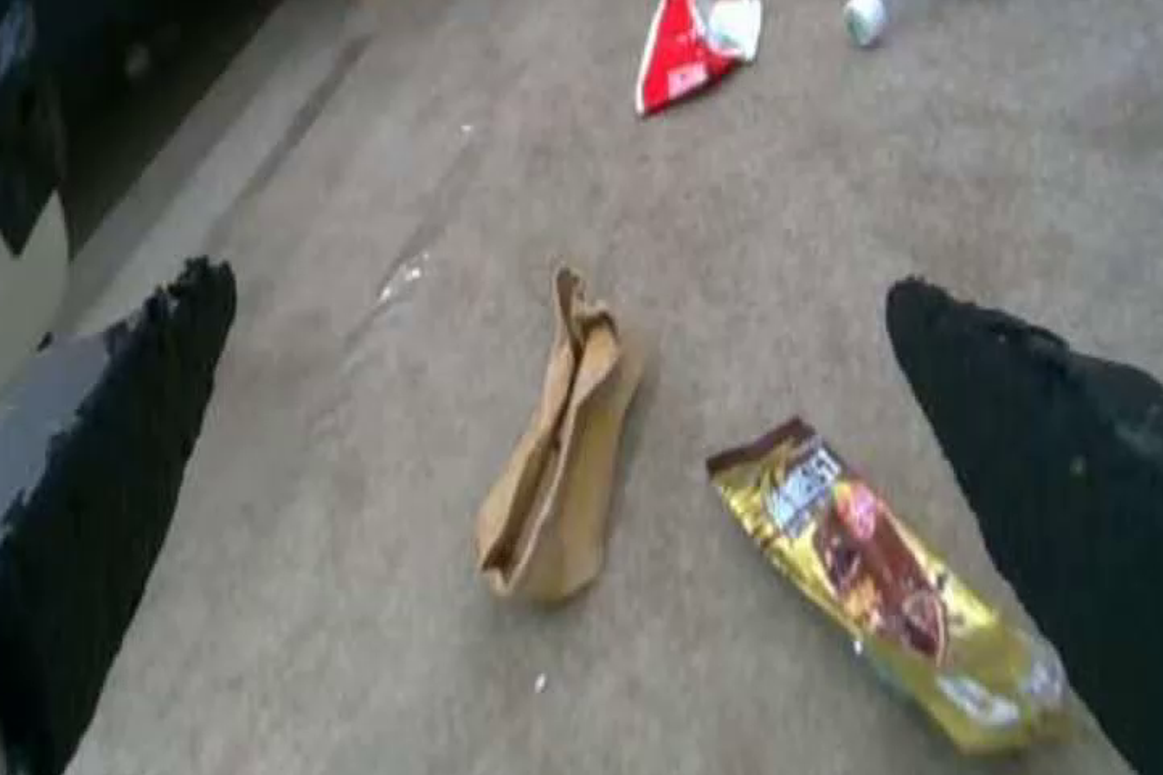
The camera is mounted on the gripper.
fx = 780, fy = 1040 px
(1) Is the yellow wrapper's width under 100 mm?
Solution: yep
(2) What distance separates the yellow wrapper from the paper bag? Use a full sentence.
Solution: The segment joining the yellow wrapper and the paper bag has a length of 178 mm.
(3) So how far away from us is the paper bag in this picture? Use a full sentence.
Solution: The paper bag is at a depth of 469 mm.
